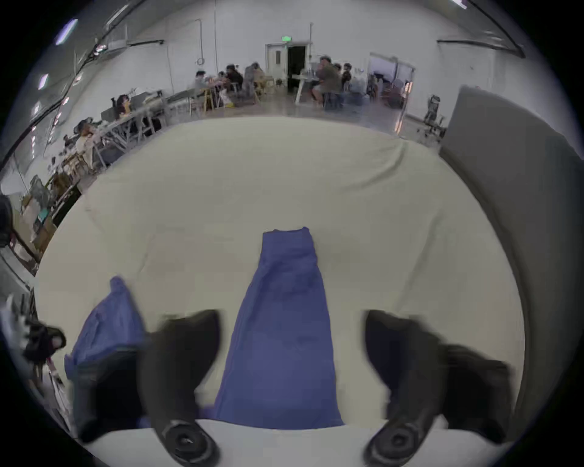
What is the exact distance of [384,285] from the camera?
24.2 centimetres

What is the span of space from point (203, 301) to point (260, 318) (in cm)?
8.9

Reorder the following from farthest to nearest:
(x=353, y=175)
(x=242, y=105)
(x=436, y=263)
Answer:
1. (x=242, y=105)
2. (x=353, y=175)
3. (x=436, y=263)

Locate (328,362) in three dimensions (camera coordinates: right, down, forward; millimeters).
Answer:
(45, 161, 174)

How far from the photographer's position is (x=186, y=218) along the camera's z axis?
325 mm

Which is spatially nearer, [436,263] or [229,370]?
[229,370]

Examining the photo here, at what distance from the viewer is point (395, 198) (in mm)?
383

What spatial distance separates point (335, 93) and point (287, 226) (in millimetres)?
3877

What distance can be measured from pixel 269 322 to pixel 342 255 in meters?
0.155

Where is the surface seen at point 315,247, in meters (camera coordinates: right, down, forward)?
(0.040, 0.024, 0.287)

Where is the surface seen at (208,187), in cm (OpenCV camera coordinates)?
(-21.0, -11.7, 39.3)

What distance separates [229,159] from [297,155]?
0.705ft

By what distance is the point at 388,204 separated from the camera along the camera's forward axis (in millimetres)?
366

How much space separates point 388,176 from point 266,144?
1.385 ft

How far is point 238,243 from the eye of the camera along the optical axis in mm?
289

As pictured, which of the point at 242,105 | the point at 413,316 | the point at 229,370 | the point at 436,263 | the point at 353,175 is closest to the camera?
the point at 229,370

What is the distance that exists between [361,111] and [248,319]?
5213 millimetres

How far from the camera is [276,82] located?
14.495ft

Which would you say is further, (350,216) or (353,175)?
(353,175)

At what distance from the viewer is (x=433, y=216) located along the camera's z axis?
349 mm

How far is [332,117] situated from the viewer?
2.794 m

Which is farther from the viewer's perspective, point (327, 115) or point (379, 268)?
point (327, 115)

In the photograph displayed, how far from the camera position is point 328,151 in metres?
0.530
